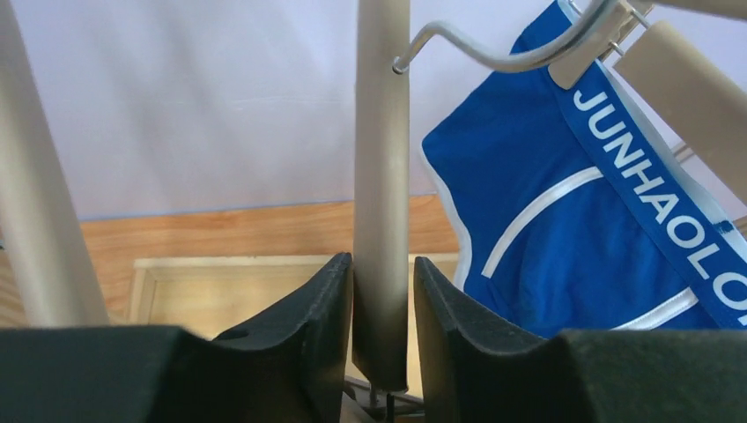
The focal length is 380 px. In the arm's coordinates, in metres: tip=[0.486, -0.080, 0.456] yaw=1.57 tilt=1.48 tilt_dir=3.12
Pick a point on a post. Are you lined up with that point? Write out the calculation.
Post: at (382, 87)
Spot straight below the gripper: (378, 262)
Error right in the image ≈ -0.011 m
Error up in the image ≈ 0.036 m
Image right, in the arm's axes = (cos(yaw), sin(yaw)) = (cos(1.57), sin(1.57)) = (0.001, 1.000)
Image up, in the arm's axes = (-sin(yaw), cos(yaw)) = (-1.000, 0.001)
Move = error right * image right + error up * image up = -0.011 * (0.001, 1.000) + 0.036 * (-1.000, 0.001) = (-0.036, -0.011) m
New position = tip + move = (0.486, -0.080) + (-0.036, -0.011) = (0.450, -0.091) m
Distance to move = sqrt((-0.036)^2 + (-0.011)^2) = 0.038 m
Lined up (within 0.02 m)? 0.038 >= 0.02, so no
